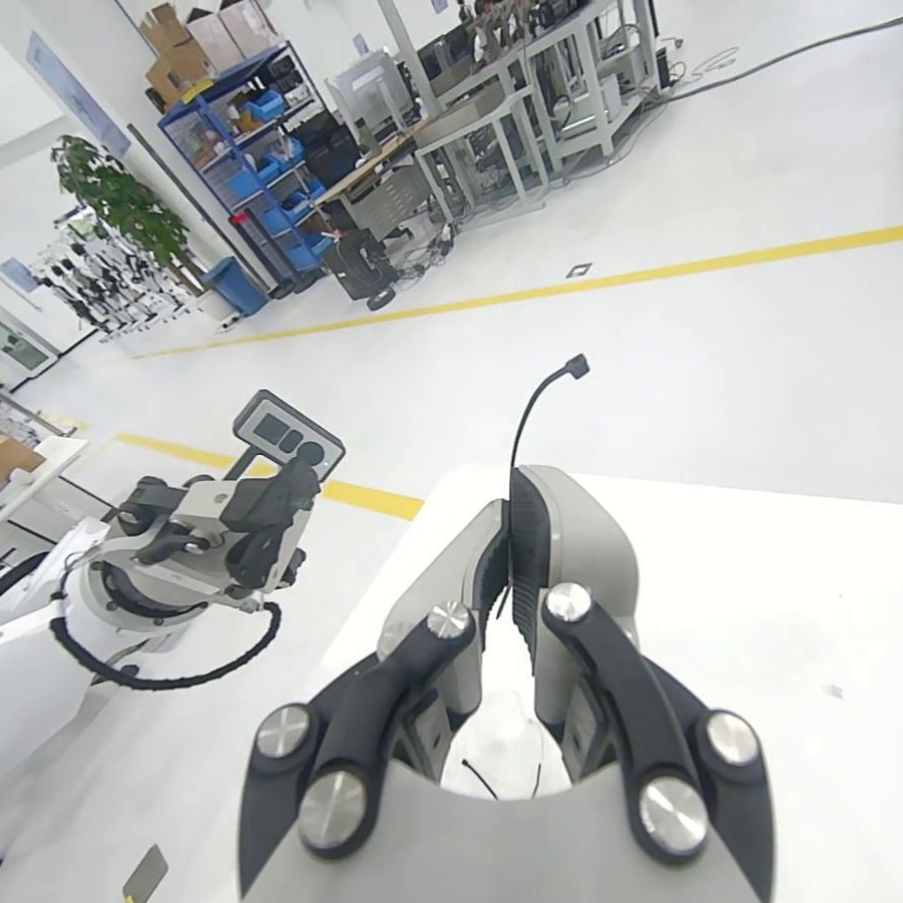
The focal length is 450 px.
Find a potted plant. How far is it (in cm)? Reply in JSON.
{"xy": [92, 174], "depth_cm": 423.2}
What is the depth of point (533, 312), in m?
2.353
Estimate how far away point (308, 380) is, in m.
3.124
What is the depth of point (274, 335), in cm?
419.0
